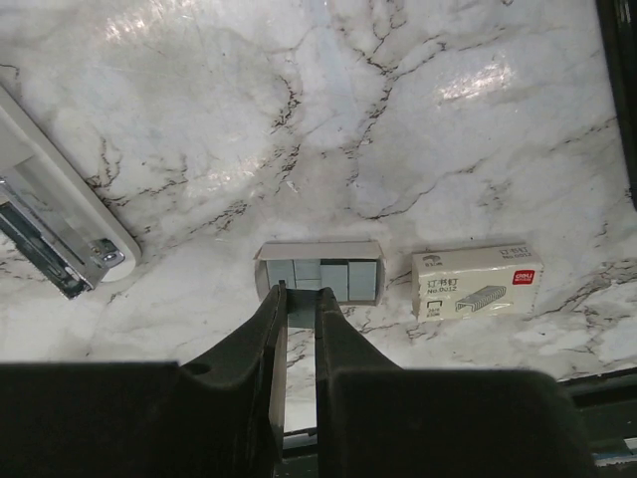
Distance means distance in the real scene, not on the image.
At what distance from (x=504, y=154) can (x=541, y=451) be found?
148 mm

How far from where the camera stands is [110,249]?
0.173 meters

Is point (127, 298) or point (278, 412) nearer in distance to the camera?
point (278, 412)

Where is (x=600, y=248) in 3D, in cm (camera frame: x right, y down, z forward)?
(13.1, 0.2, 18.1)

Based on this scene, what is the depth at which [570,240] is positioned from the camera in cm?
17.9

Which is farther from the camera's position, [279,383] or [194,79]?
[194,79]

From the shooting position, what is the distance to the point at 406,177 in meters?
0.163

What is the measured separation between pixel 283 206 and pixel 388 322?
0.286 ft

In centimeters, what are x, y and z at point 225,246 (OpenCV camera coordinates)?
(-4.5, 0.1, 18.4)

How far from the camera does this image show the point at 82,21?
0.132m

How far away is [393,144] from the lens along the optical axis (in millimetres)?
155

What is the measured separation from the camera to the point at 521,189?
0.541 feet

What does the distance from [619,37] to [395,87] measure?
7.5 cm

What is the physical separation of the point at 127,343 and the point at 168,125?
0.135m

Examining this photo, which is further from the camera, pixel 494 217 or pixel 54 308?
pixel 54 308

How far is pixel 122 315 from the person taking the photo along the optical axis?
0.689ft

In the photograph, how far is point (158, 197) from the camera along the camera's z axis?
0.170 m
